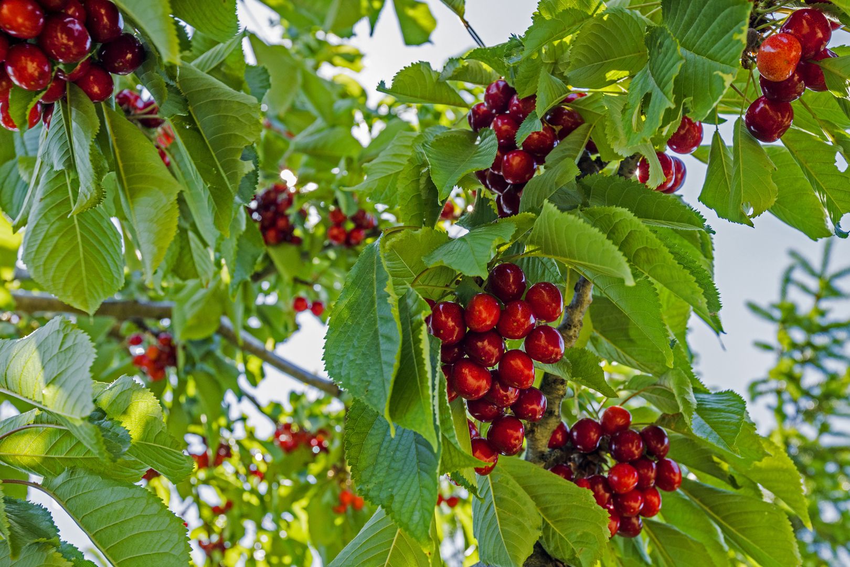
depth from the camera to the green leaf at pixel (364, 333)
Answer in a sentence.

The range from the camera to the green leaf at pixel (364, 333) is 434mm.

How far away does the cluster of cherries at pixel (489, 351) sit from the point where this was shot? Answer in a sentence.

The cluster of cherries at pixel (489, 351) lies at roughly 469mm from the camera.

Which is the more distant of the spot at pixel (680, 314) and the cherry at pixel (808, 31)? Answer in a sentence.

In terms of distance to the camera, between the spot at pixel (680, 314) and the cherry at pixel (808, 31) the larger belongs to the spot at pixel (680, 314).

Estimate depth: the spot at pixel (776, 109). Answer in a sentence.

The camera depth at the spot at pixel (776, 109) is 514mm.

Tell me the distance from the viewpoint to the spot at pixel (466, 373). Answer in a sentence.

The camera is separated from the spot at pixel (466, 373) by 466mm.

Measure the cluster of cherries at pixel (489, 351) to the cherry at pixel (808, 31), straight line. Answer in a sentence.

The estimated distance from the cherry at pixel (808, 31) to the cluster of cherries at pixel (489, 351) is 246mm.

